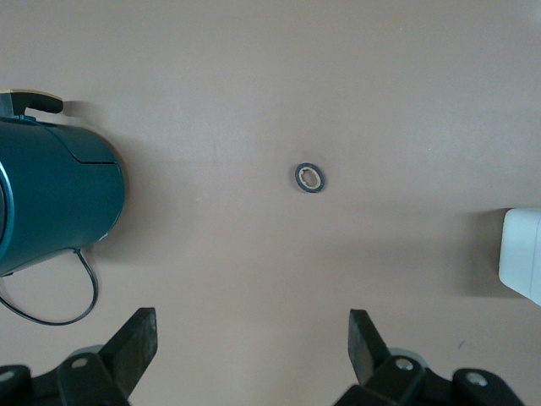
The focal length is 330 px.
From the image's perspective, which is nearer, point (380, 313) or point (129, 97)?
point (129, 97)

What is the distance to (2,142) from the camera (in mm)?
361

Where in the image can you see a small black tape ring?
(310, 178)

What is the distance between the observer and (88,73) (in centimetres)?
56.7

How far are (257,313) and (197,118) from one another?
0.373m

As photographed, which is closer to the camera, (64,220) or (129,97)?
(64,220)

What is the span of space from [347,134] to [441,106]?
0.171 meters

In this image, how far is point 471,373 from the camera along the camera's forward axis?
97 mm

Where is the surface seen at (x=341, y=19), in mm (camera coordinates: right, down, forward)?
(116, -316, 550)

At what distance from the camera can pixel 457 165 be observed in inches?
22.88

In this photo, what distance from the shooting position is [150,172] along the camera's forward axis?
58.9cm

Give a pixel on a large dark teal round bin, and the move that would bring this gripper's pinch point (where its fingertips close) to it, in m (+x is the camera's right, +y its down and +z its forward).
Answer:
(51, 199), offset (-0.267, -0.072, 0.242)

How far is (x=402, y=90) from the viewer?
56.7cm

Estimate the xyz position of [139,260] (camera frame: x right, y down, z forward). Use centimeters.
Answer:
(-25.0, 10.0, 61.2)

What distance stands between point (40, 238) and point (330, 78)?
49.6cm

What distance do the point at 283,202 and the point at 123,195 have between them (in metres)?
0.282

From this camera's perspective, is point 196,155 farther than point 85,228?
Yes

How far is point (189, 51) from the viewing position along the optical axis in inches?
22.06

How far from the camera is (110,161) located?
1.791 feet
